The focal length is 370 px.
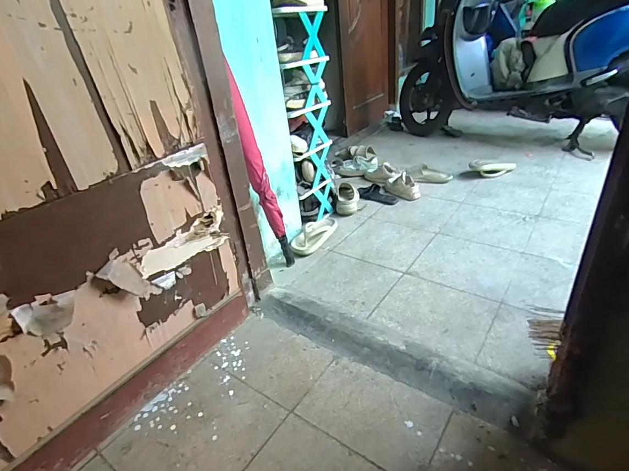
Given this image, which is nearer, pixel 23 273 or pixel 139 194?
pixel 23 273

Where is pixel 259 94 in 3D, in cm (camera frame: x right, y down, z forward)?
(-17.9, -45.8, 120.2)

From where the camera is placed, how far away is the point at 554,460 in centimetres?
73.7

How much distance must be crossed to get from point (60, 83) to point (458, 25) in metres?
2.351

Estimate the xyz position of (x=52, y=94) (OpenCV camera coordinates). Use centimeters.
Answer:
(-44.6, -24.1, 63.3)

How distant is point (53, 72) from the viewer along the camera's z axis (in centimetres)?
62.7

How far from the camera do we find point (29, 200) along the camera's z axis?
0.638 meters

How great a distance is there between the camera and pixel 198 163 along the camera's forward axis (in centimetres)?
89.0

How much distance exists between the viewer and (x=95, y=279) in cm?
75.7

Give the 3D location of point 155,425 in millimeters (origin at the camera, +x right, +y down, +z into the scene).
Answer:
(-375, 449, 878)

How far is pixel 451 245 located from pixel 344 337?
631mm

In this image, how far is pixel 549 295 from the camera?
1128 mm

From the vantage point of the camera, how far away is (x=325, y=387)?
91.5cm

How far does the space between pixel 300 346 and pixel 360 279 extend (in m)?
0.352

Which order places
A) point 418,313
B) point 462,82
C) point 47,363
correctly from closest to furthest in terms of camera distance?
point 47,363
point 418,313
point 462,82

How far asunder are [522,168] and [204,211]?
1.843 metres

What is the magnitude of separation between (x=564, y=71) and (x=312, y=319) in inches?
83.34

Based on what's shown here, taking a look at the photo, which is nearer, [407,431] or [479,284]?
[407,431]

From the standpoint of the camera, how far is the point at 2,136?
59.1 cm

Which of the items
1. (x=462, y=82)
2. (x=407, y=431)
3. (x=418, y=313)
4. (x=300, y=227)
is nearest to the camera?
(x=407, y=431)

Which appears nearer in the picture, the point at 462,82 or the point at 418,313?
the point at 418,313

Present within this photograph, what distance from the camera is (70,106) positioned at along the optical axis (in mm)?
658

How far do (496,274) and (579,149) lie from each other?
1.545 m
